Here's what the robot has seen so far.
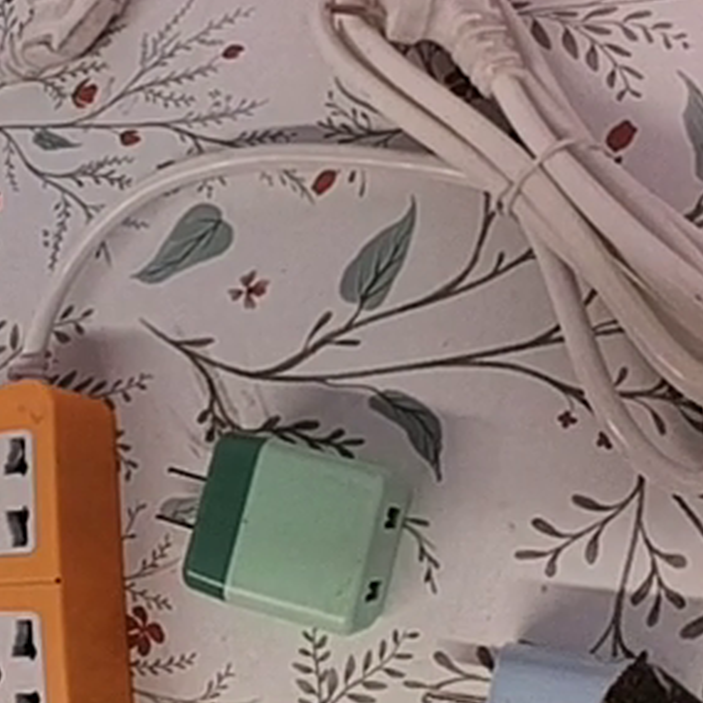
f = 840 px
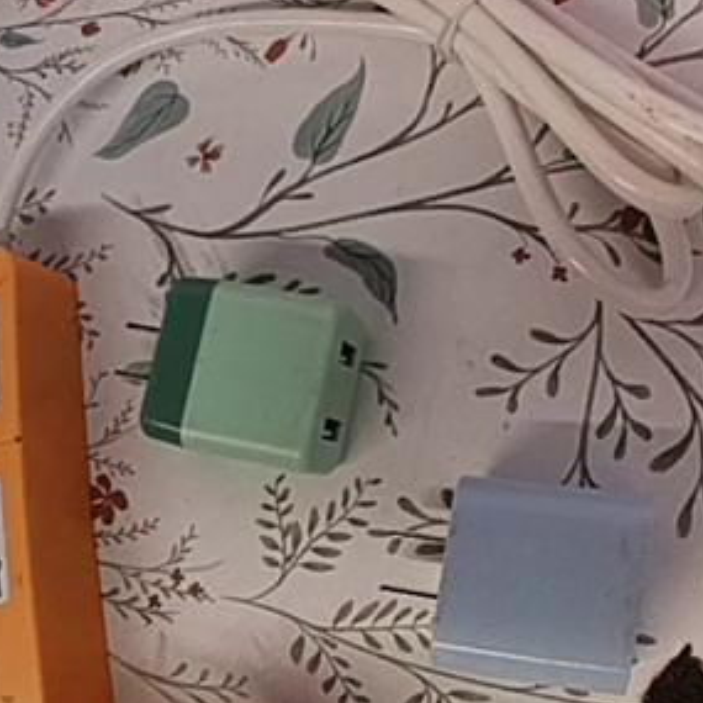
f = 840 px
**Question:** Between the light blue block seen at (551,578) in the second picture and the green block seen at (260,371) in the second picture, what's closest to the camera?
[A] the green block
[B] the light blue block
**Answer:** [B] the light blue block

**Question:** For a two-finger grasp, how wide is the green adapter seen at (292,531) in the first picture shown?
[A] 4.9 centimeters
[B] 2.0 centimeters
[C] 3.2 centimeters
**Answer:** [A] 4.9 centimeters

